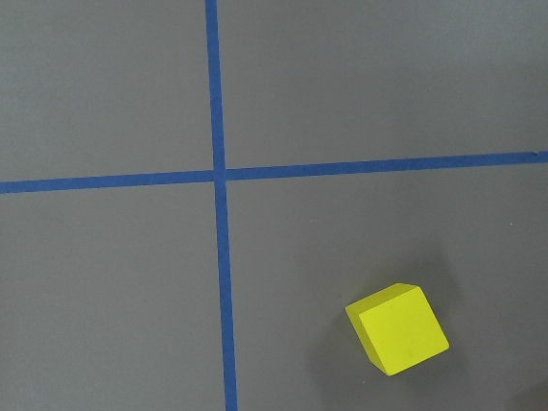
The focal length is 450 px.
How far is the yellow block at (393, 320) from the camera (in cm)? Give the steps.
Physical size ≈ 6.3 cm
Edge pixels: (379, 291), (416, 365)
Apparent size = √((416 - 379)² + (365 - 291)²) = 83 px
Distance = focal length × physical size / apparent size = 450 × 6.3 / 83 = 34.2 cm
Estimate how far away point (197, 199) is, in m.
0.380
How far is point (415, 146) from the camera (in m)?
0.377
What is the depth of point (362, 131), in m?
0.379
